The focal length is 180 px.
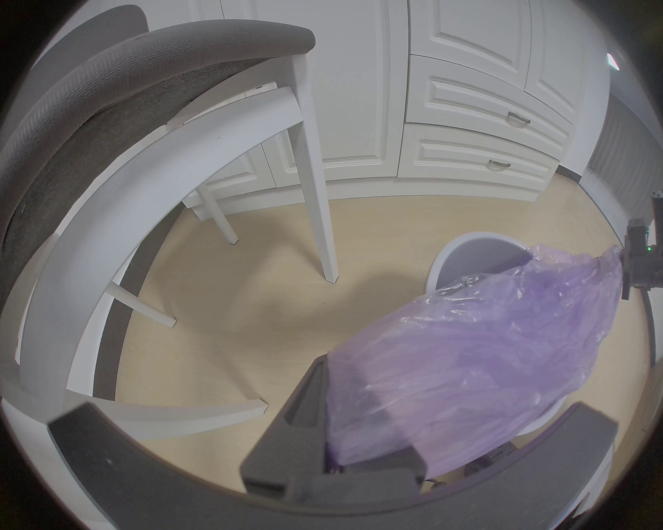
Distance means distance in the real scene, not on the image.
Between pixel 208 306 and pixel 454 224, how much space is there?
0.791 meters

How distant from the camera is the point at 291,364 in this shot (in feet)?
1.118

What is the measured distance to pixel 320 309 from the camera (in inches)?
15.86

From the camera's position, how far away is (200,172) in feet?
0.285

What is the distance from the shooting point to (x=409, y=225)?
1.715 feet

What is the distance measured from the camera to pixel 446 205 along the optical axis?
0.559m

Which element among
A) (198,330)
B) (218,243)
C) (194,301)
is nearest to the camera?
(198,330)

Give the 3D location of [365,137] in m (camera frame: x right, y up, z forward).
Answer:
(0.094, 0.357, 0.426)

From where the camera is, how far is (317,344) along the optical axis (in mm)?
360

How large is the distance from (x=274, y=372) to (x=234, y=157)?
380mm

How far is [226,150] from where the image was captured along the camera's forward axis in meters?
0.097

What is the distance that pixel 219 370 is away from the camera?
33.9 centimetres

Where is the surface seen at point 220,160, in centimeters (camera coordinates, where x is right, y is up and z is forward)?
(-7.3, 7.0, 9.7)

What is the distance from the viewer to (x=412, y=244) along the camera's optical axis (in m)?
0.481

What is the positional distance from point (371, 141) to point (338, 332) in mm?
508

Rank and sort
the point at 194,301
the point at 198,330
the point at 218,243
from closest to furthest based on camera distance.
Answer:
the point at 198,330 → the point at 194,301 → the point at 218,243

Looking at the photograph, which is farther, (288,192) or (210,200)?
(288,192)

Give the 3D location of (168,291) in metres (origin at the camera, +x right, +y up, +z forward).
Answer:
(-0.554, -0.086, 0.476)

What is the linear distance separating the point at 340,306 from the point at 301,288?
10.7cm

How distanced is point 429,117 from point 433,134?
5.5 cm

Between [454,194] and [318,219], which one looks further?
[454,194]

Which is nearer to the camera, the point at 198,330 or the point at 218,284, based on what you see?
the point at 198,330

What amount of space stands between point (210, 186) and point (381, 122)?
583mm
